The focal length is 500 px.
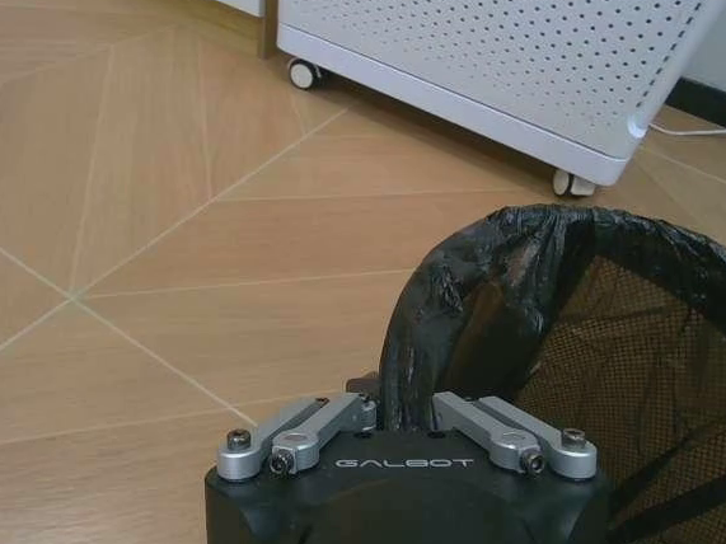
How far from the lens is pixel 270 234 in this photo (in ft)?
1.965

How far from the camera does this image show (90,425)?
1.352 feet

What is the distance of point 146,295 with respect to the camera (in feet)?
1.673

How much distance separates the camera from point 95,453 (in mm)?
399

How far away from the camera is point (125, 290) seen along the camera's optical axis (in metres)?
0.509

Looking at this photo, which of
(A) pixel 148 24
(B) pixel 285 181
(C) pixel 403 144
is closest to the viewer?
(B) pixel 285 181

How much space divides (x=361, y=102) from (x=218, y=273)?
0.429 meters

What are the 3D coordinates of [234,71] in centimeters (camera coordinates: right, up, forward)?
(-21.7, 33.8, 84.1)

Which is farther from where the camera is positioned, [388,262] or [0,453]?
[388,262]

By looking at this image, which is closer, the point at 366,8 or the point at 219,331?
the point at 219,331

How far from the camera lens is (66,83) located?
0.750m

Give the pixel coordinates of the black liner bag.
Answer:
[514,280]

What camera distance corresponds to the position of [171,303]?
509mm

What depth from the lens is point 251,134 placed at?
0.728m

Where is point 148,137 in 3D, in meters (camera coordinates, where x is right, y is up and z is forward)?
(-0.297, 0.186, 0.688)

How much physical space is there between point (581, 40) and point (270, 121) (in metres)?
0.434

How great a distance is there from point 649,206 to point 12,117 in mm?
931

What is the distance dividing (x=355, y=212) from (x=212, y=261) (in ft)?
0.629
